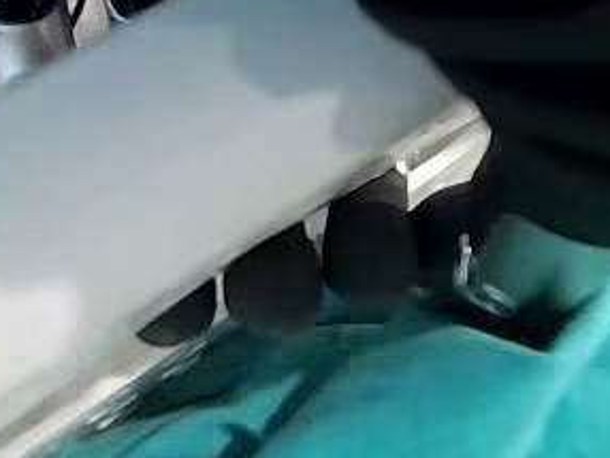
### Which has the larger distance to the camera, pixel (316, 346) or pixel (122, 331)?
pixel (316, 346)

### Could you work out the distance between pixel (384, 64) and pixel (146, 120)? Roughly is fine. Don't use digits.
three centimetres

### what is distance of pixel (384, 64) to the camera
Roughly is fine. Don't use digits.
eight centimetres

### Estimate the distance that separates pixel (65, 79) and pixel (547, 54). Roughly is fine. Don't use digits.
five centimetres

